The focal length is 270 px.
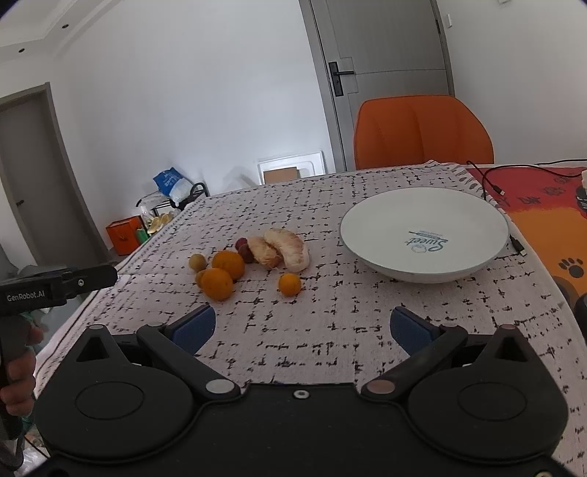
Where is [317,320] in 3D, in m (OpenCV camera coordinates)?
(0.016, 0.076, 0.257)

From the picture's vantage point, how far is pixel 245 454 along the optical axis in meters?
0.04

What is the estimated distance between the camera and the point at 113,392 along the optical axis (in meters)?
0.04

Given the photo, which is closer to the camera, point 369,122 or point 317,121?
point 369,122

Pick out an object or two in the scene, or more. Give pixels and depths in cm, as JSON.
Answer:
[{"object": "bowl", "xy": [425, 224], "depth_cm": 35.0}]

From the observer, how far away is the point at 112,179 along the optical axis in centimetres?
213.3

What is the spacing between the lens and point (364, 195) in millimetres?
486

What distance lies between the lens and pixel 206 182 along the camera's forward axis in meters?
2.06

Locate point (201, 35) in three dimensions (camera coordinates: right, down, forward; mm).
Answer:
(-712, -1464, 1433)

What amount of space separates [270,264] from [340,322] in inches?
4.94

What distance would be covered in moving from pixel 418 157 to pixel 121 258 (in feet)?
9.04

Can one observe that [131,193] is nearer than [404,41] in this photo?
No

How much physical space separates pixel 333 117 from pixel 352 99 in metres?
0.18

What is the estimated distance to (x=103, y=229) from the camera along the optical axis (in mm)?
2387

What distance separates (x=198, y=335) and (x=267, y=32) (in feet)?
6.33

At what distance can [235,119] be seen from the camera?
1.76 metres

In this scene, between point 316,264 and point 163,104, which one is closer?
point 316,264

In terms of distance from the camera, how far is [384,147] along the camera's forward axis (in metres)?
0.78
